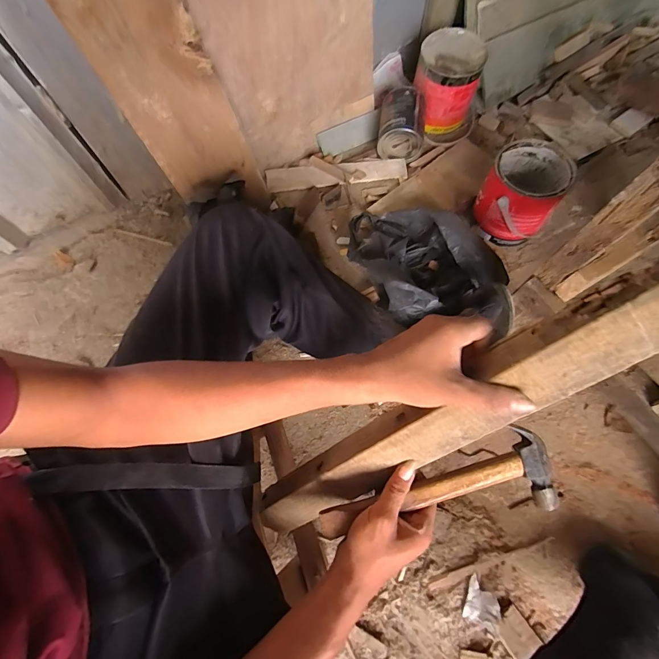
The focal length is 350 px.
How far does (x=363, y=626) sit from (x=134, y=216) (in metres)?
1.03

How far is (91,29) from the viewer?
19.92 inches

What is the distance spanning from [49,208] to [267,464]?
31.79 inches

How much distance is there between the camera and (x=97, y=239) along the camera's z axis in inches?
35.18

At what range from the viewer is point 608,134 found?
898 mm

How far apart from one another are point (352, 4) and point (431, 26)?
299 mm

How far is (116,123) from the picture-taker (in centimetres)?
76.3

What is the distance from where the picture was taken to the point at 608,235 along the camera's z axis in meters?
0.42

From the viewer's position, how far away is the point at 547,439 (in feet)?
2.12

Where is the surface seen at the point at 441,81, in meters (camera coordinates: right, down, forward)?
(0.257, -0.571, 0.800)

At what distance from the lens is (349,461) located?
1.263 ft

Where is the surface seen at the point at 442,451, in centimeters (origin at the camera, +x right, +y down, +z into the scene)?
(11.5, 12.4, 35.4)

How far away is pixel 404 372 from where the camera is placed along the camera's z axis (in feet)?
0.98

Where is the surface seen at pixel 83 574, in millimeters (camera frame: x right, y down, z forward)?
(-206, 205, 291)

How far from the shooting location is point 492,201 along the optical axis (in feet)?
2.32

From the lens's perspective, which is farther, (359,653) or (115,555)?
(359,653)

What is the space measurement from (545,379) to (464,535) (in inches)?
18.89

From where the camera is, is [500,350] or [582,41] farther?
[582,41]

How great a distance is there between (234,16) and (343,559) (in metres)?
0.83

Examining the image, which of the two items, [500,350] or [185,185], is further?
[185,185]

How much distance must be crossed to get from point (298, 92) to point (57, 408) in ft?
2.61

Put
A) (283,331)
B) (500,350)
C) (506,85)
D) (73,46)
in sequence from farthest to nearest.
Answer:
(506,85) > (73,46) > (283,331) > (500,350)

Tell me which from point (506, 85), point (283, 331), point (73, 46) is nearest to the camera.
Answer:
point (283, 331)
